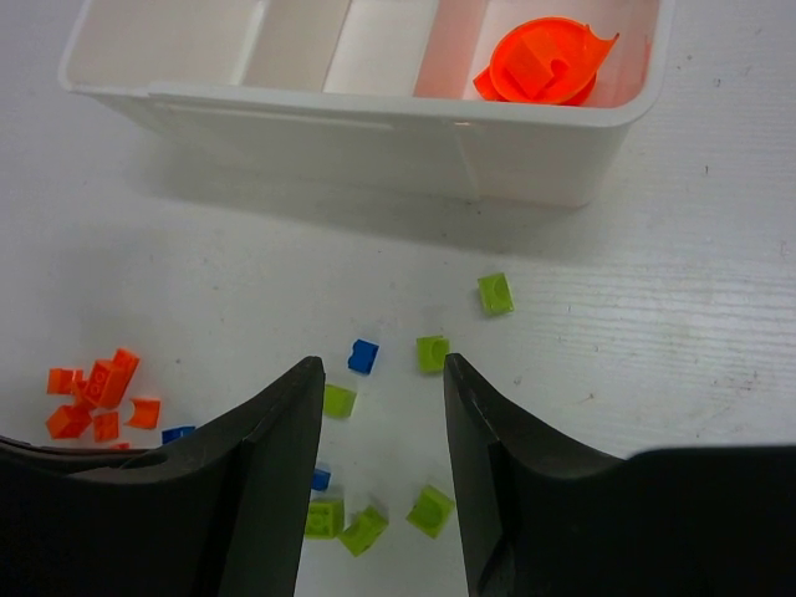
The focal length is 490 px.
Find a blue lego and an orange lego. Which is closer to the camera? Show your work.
Blue lego: at (363, 357), depth ≈ 24.9 cm
Orange lego: at (147, 407), depth ≈ 28.8 cm
Comparison: 24.9 < 28.8
Answer: blue lego
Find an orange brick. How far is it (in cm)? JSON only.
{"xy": [106, 423], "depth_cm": 29.4}
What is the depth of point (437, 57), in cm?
21.3
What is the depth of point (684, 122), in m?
0.231
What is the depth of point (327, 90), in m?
0.292
